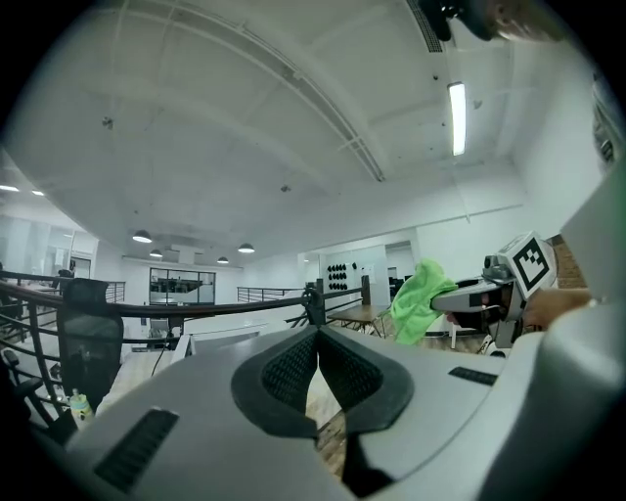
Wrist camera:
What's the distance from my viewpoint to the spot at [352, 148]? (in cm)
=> 226.2 cm, roughly.
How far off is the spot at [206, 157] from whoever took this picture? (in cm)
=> The spot at [206, 157] sits about 225.8 cm away.
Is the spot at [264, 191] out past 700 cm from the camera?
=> No
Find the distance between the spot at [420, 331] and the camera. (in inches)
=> Estimated at 8.1 in.
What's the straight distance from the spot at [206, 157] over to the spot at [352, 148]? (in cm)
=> ~282.2 cm
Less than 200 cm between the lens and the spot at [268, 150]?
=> No
